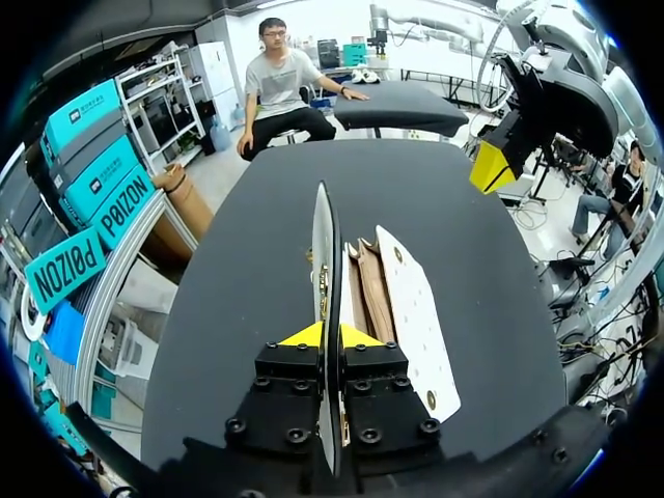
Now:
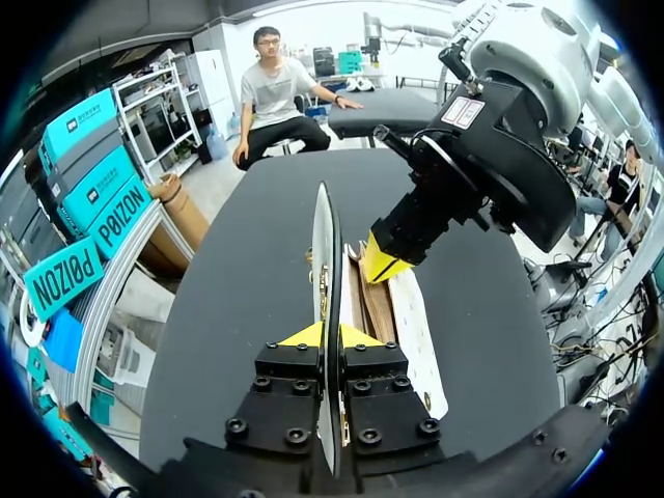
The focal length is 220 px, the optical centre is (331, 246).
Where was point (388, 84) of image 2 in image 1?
[393, 77]
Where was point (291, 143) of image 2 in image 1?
[295, 134]
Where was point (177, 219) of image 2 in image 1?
[181, 208]
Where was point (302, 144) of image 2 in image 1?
[307, 135]
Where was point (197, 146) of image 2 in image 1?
[200, 138]
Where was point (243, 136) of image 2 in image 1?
[247, 127]
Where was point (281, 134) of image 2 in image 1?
[286, 124]
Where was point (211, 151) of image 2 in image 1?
[214, 143]
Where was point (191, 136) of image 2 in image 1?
[194, 127]
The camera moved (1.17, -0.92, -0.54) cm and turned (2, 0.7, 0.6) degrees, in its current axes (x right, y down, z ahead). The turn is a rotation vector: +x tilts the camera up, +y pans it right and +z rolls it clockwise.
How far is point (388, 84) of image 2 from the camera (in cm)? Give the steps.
In image 1: (393, 77)
Lens distortion: too large to triangulate
Depth: about 352.9 cm
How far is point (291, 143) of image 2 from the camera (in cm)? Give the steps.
In image 1: (295, 134)
Lens distortion: too large to triangulate
Depth: about 149.9 cm
